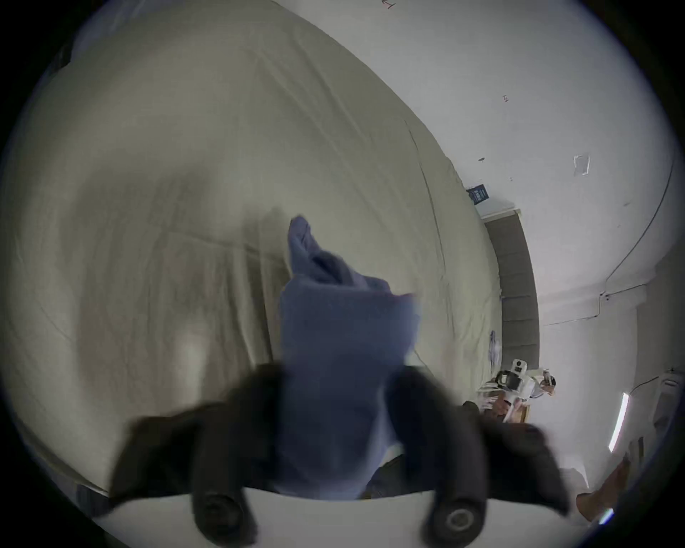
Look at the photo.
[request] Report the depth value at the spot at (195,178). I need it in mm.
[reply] Close to 120 millimeters.
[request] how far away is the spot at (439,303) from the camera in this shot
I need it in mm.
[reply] Somewhere near 371 millimeters.
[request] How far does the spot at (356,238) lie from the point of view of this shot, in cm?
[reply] Maybe 23.2 centimeters.
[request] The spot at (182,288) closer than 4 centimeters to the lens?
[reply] no
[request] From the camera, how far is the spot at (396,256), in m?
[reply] I'd say 0.282 meters.
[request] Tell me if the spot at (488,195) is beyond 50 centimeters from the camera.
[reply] yes
